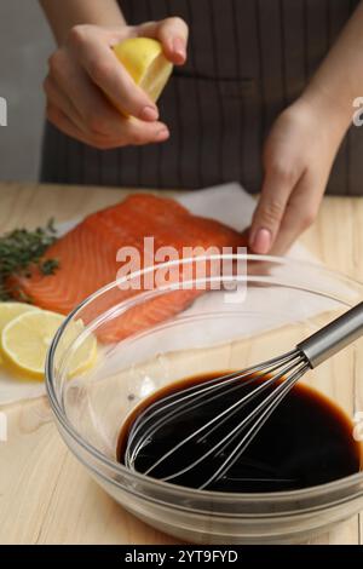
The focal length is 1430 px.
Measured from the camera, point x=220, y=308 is 1.27 m away.
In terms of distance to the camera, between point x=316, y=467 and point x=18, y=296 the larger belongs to point x=18, y=296.
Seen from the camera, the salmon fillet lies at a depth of 1.37 m.
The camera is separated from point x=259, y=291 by 1.24 m.
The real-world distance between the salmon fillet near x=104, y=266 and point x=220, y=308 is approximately 0.15 m.
